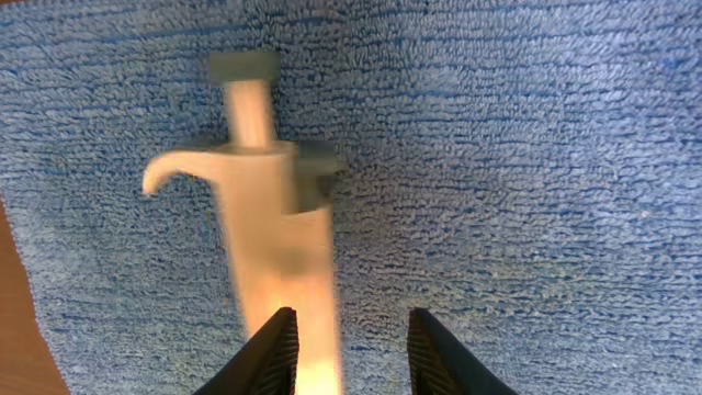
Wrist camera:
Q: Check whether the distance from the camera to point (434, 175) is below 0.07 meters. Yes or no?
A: no
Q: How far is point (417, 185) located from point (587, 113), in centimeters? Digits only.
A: 5.3
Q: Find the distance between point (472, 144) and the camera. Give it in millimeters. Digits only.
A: 111
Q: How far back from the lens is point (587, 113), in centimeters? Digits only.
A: 10.3
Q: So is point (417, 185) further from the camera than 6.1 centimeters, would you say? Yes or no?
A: yes
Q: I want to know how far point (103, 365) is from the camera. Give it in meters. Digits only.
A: 0.174
